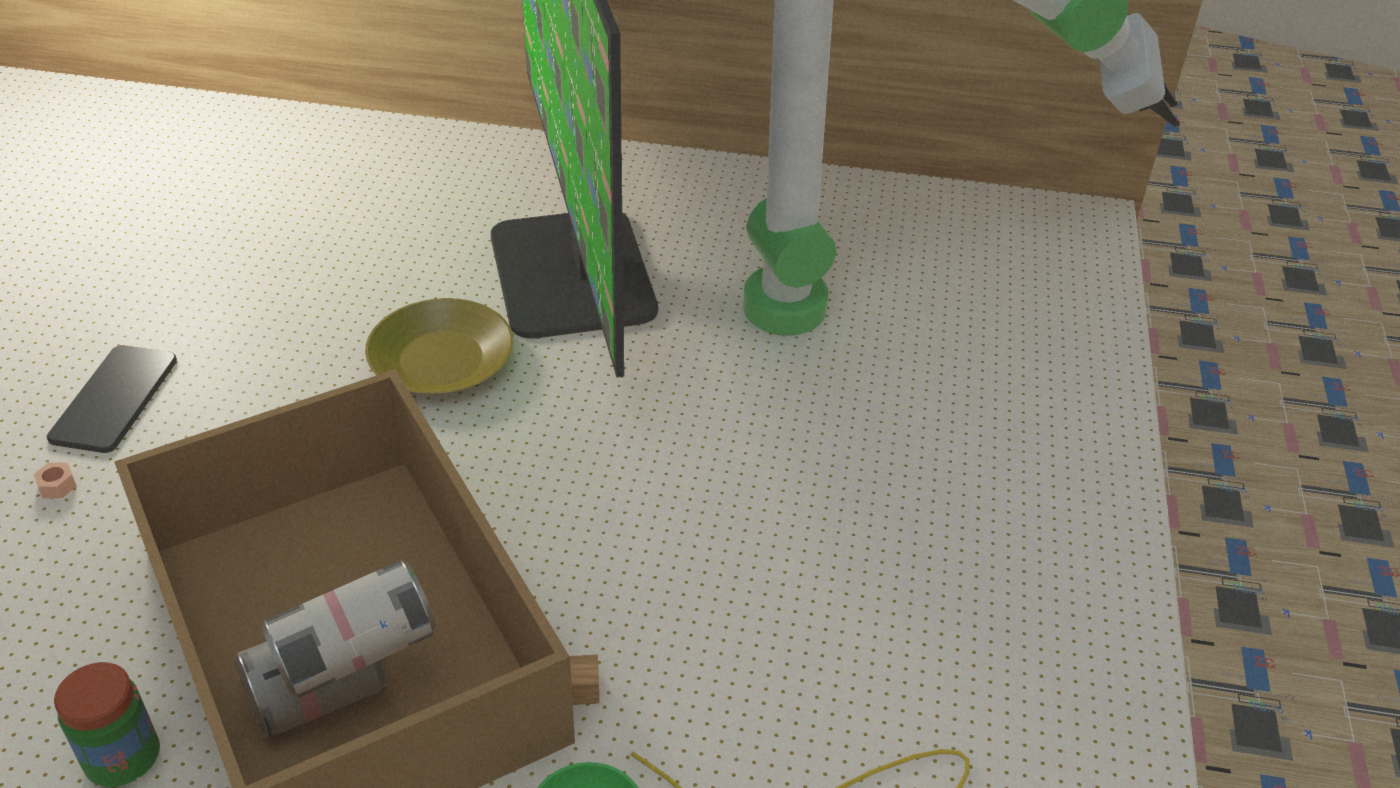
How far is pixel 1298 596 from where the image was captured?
2437 millimetres

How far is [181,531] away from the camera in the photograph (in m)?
1.282

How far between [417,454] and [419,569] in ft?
0.357

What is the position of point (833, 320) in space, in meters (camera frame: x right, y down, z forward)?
(0.152, -0.084, 1.565)

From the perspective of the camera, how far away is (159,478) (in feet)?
4.039

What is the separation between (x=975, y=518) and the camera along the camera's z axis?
1.347m

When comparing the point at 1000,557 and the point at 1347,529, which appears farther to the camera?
the point at 1347,529

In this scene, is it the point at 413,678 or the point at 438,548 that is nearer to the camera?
the point at 413,678

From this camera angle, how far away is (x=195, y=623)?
1223mm

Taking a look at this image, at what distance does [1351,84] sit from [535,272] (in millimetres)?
3035

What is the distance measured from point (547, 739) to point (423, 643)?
0.163 m

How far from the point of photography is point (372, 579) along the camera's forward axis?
1088 millimetres

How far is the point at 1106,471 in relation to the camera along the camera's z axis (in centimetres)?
140.0

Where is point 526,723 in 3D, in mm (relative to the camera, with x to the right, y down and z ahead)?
(-138, 263, 1093)

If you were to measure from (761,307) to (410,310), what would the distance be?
39.0 centimetres

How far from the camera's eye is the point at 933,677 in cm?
120.7

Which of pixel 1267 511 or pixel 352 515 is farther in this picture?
pixel 1267 511
